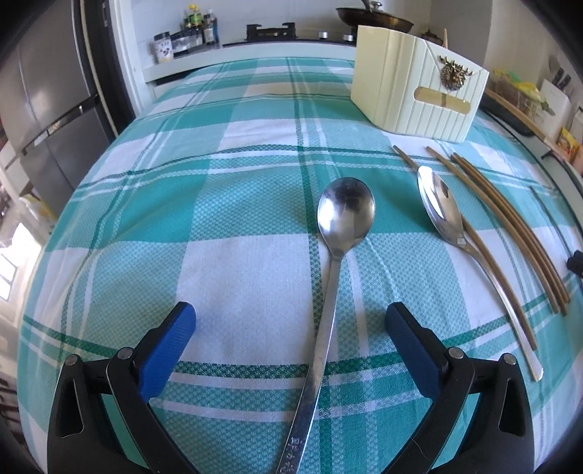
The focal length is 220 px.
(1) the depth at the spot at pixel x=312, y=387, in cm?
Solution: 9 cm
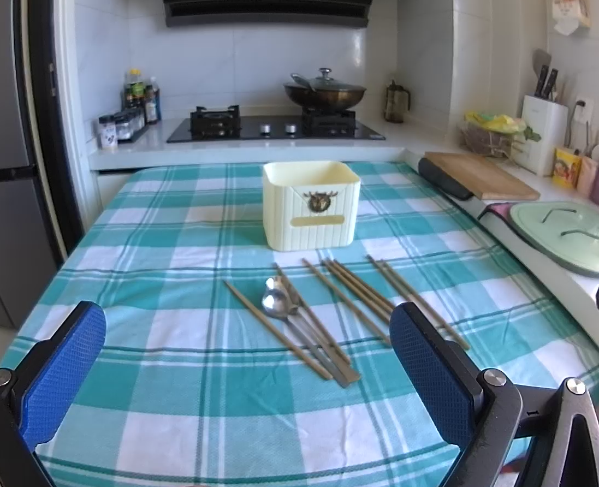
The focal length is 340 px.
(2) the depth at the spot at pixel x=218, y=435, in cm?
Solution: 29 cm
